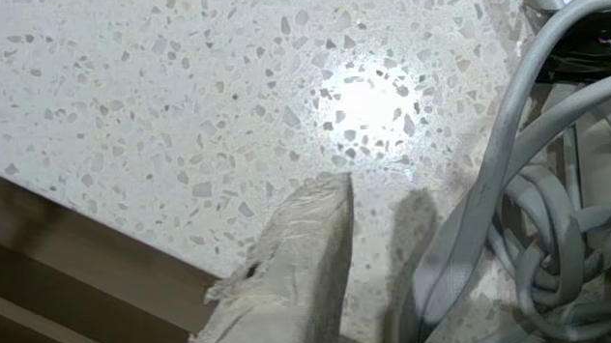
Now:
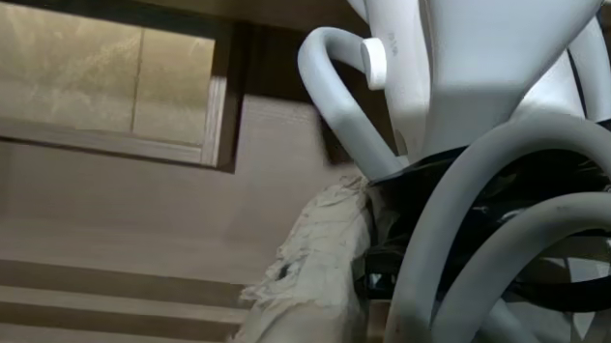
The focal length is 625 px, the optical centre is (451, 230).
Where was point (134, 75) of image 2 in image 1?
hidden
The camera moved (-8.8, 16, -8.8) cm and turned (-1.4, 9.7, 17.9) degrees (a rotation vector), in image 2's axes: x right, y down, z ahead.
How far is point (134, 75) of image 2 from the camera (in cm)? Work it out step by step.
Same point in image 1: hidden, so can't triangulate
Depth ≈ 77.2 cm
